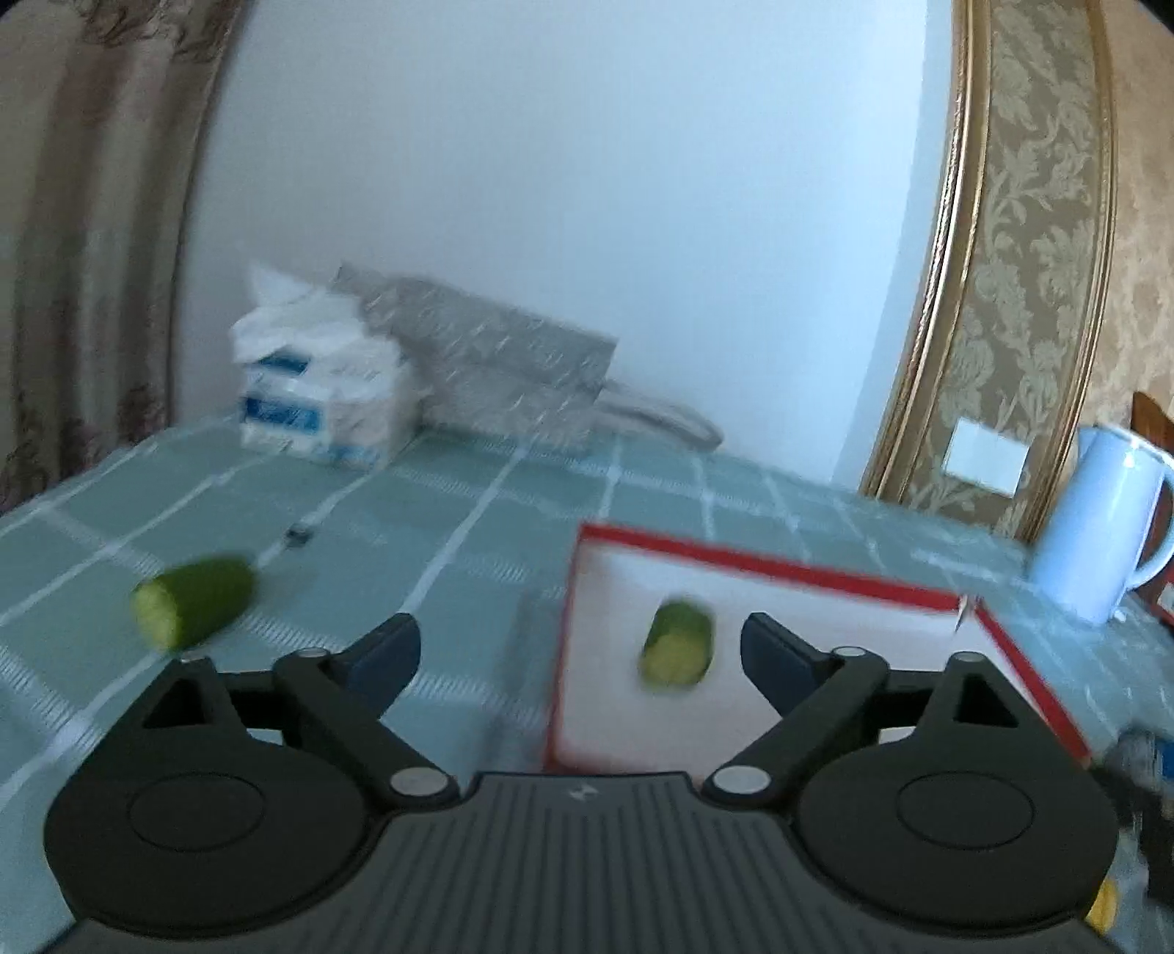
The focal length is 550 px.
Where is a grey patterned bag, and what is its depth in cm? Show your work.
Position in the image: (511, 372)
Edge pixels: (439, 425), (481, 298)
Apparent span = sqrt((481 - 439)^2 + (425 - 298)^2) = 134 px
Real span ≈ 12.7 cm
Distance = focal length * real span / apparent span = 550 * 12.7 / 134 = 52.1 cm
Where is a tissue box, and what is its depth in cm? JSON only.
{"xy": [348, 405], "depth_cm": 38.2}
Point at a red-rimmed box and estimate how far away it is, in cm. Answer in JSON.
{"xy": [605, 723], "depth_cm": 22.4}
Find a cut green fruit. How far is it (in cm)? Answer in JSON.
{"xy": [189, 601], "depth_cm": 18.9}
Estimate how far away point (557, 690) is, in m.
0.198
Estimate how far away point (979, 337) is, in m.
0.646
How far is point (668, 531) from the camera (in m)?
0.431
